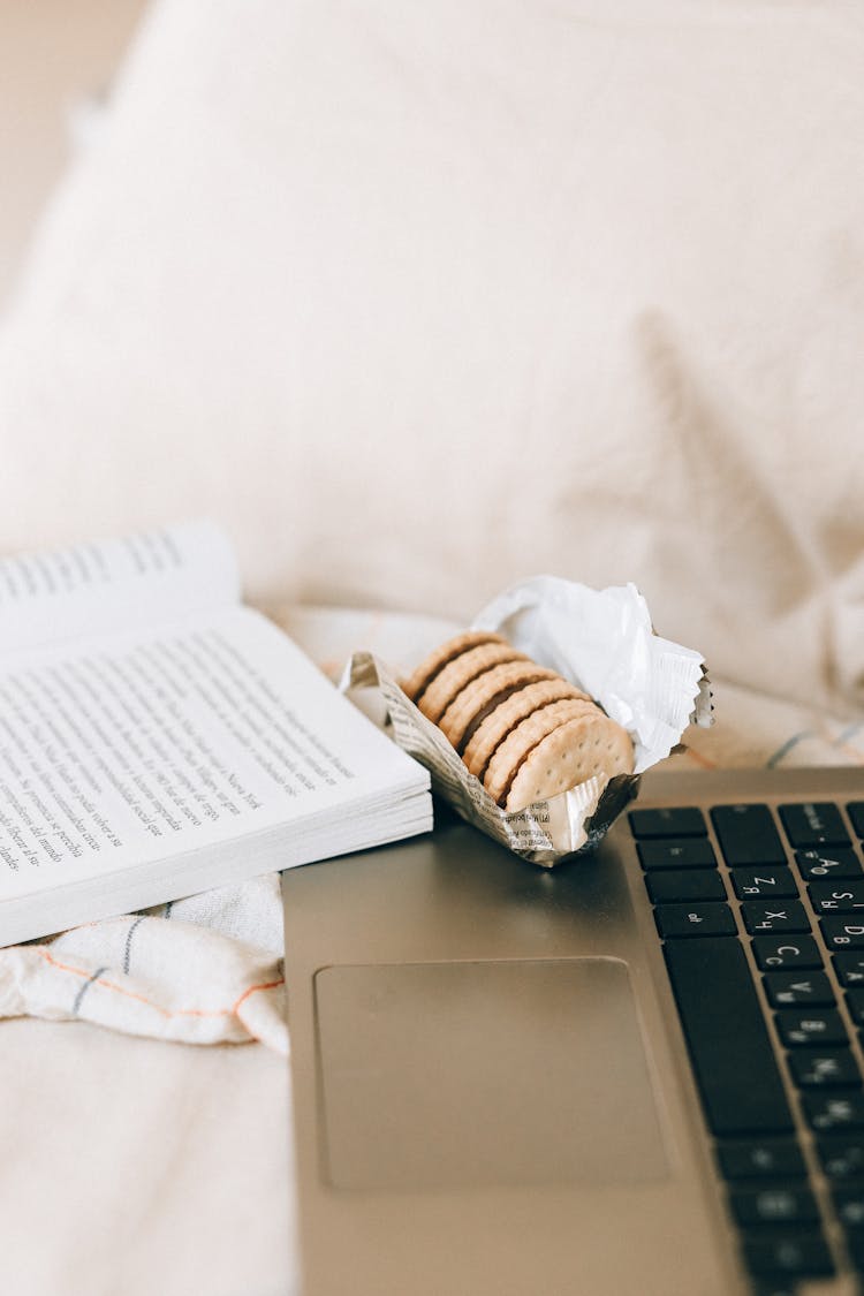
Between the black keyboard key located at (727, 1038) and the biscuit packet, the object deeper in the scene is the biscuit packet.
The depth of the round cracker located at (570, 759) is 55.3 centimetres.
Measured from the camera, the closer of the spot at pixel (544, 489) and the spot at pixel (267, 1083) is the spot at pixel (267, 1083).
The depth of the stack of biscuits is 56.8 centimetres.
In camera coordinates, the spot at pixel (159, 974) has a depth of 53.5 centimetres.
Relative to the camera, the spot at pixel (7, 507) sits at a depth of 76.1 centimetres.
